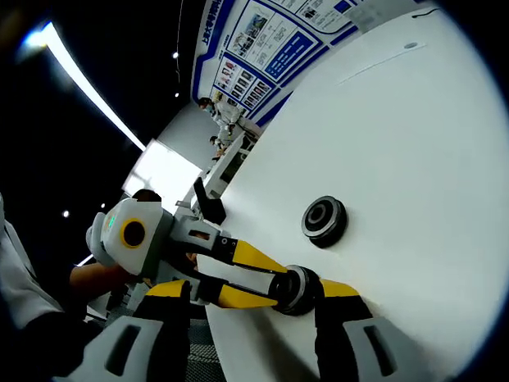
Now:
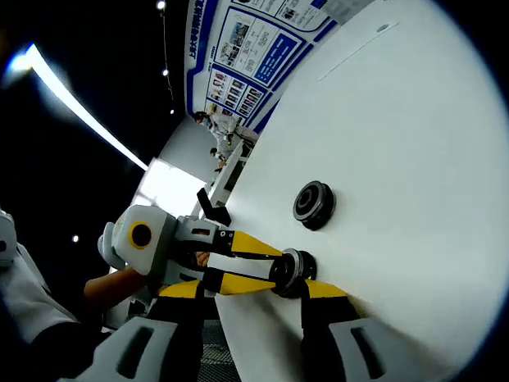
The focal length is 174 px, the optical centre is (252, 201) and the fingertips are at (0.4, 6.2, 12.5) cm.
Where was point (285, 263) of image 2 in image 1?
[290, 280]
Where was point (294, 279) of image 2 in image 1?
[299, 299]
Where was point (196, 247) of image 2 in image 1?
[192, 250]
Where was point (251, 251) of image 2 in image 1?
[254, 264]
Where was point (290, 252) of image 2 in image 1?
[295, 270]
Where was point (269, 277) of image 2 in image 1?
[269, 292]
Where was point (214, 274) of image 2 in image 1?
[212, 284]
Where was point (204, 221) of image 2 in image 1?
[204, 223]
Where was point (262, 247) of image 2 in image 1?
[267, 261]
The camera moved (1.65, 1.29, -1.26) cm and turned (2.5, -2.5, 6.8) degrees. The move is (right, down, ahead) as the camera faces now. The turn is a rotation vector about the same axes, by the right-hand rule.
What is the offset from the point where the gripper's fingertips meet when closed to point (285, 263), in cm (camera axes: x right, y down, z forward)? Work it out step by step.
Match in image 1: (290, 280)
Lens distortion: too large to triangulate
Depth ≈ 13.1 cm
Right of the camera ≈ 2.6 cm
Down from the camera ≈ 5.0 cm
From the fingertips = (right, down, depth) − fingertips = (2.6, 5.0, 13.1) − (0.4, 6.2, 12.5) = (2.2, -1.2, 0.6) cm
Between the fingers? maybe
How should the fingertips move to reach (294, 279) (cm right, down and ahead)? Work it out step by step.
Match in image 1: (299, 299)
Lens distortion: too large to triangulate
Depth ≈ 11.6 cm
Right of the camera ≈ 3.1 cm
Down from the camera ≈ 5.8 cm
From the fingertips = (right, down, depth) − fingertips = (3.1, 5.8, 11.6) − (0.4, 6.2, 12.5) = (2.7, -0.4, -0.9) cm
Between the fingers? maybe
